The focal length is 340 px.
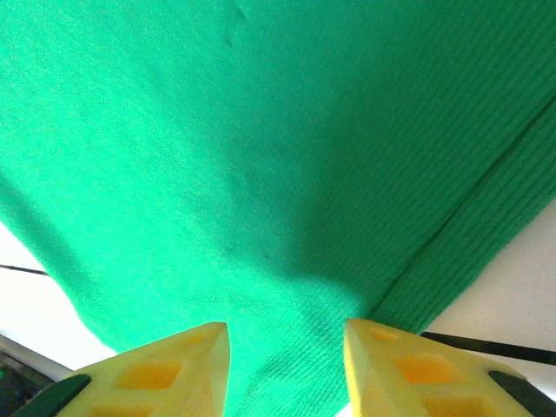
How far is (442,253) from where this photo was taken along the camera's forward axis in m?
0.081

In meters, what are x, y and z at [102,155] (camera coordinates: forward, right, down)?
(0.140, -0.072, -0.023)

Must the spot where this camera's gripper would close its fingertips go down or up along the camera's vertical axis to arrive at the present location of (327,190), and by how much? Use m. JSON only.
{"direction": "up", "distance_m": 0.040}

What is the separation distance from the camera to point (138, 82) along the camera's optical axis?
4.40 inches

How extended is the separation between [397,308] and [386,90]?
0.056 m

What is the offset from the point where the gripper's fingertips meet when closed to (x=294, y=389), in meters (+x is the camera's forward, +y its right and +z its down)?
(0.032, 0.004, 0.030)

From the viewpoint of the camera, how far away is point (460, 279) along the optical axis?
8.1 cm

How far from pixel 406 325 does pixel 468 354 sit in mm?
23

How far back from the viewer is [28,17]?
0.131 meters

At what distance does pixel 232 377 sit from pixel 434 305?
9.7 cm

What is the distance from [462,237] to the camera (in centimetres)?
7.8

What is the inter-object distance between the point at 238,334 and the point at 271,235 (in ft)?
0.166

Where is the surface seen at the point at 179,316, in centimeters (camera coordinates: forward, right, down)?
(15.0, -4.3, 4.6)

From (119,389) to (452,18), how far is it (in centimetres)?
9.2

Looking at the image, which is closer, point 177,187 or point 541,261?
point 541,261

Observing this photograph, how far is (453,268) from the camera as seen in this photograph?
80 mm

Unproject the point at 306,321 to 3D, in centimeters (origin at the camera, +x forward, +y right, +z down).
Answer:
(11.2, 0.9, 3.5)

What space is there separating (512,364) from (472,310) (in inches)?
0.66

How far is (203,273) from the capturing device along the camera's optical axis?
0.132 meters

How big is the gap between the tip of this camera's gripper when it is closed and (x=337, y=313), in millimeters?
20

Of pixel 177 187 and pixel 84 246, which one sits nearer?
pixel 177 187

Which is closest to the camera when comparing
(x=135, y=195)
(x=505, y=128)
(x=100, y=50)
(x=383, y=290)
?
(x=505, y=128)

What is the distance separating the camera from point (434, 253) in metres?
0.082

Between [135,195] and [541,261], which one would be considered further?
[135,195]

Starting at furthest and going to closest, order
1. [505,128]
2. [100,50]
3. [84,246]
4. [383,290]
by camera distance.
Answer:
[84,246] → [100,50] → [383,290] → [505,128]

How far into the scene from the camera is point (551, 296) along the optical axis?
0.073 metres

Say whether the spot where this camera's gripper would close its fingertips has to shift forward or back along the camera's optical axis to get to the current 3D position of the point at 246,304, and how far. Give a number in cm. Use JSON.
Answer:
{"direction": "forward", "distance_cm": 3.4}
